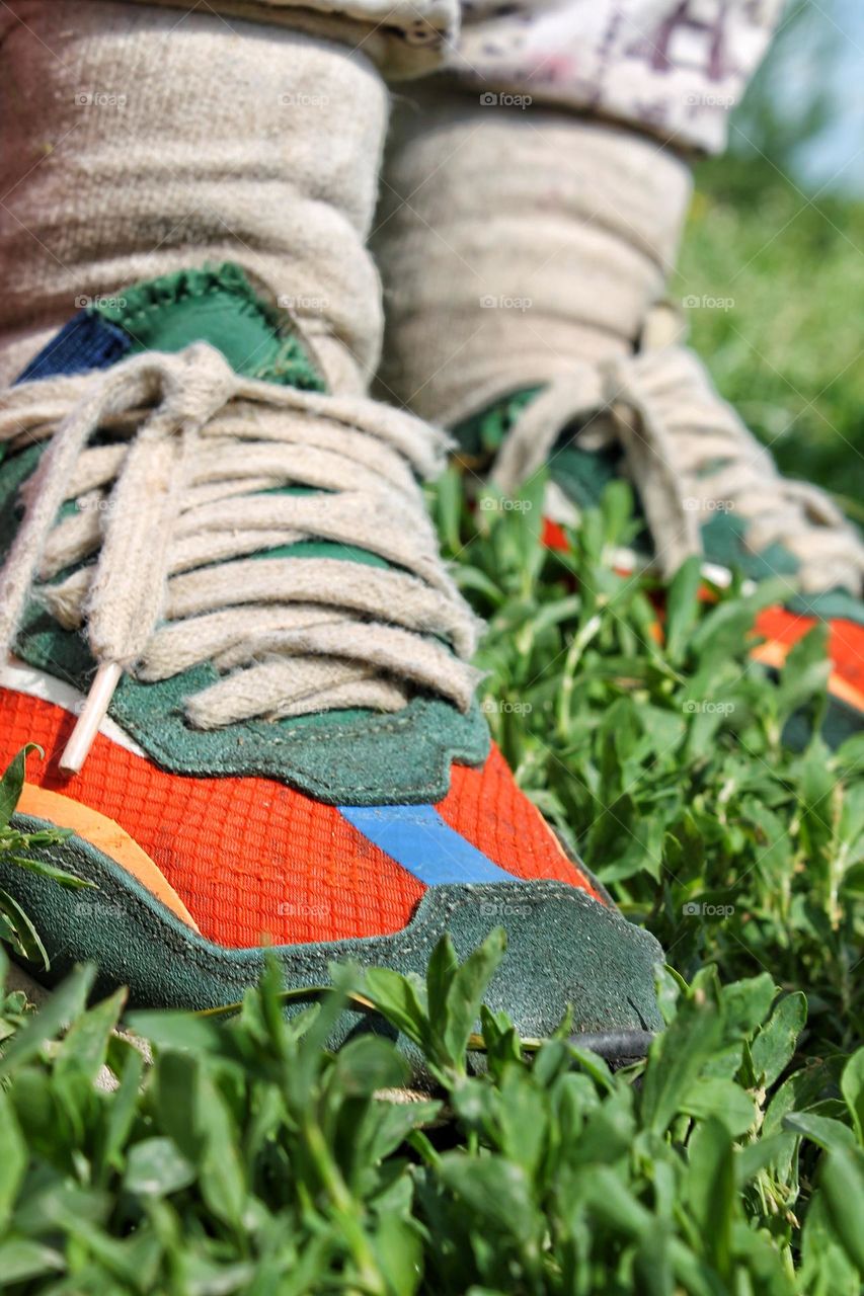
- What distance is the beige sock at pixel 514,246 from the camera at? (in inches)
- around 26.4 inches
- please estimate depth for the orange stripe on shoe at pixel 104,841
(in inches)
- around 16.3 inches
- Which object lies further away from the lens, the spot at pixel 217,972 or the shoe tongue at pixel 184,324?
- the shoe tongue at pixel 184,324
